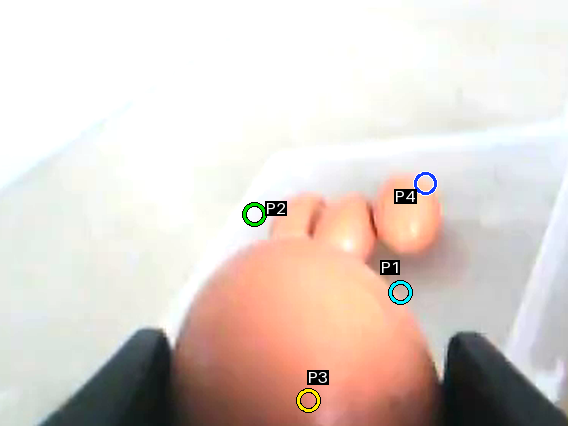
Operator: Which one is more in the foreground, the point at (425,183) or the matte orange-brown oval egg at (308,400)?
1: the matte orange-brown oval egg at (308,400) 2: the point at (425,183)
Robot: 1
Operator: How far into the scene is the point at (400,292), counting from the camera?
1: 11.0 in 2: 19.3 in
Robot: 2
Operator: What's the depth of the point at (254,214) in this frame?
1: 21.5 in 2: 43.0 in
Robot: 1
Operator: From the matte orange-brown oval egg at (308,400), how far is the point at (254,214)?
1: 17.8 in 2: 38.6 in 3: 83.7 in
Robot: 1
